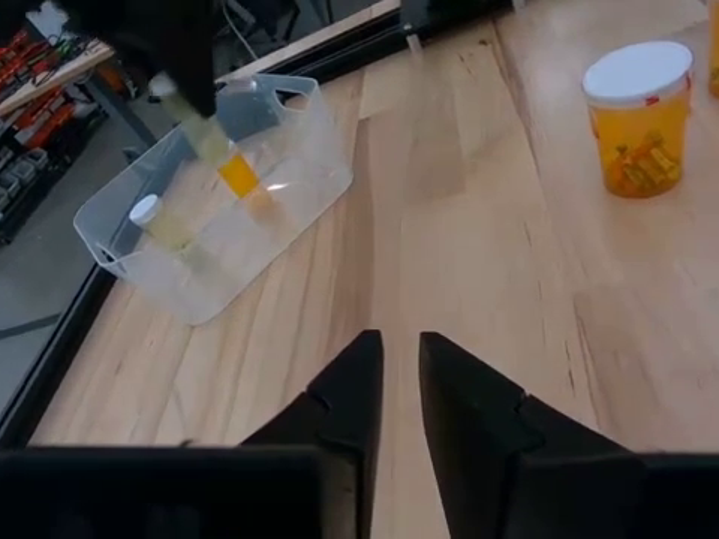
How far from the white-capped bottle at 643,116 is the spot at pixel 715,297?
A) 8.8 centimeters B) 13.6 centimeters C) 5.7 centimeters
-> A) 8.8 centimeters
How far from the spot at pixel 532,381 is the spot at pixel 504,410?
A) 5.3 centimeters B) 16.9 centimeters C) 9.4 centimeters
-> B) 16.9 centimeters
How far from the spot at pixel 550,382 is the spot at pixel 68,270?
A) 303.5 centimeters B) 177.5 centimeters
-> A) 303.5 centimeters
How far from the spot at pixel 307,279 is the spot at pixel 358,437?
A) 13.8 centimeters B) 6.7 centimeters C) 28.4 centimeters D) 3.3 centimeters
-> C) 28.4 centimeters
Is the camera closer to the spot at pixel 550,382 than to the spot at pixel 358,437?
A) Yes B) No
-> B) No
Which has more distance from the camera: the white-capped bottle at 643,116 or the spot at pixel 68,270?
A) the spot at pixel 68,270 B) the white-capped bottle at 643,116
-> A) the spot at pixel 68,270
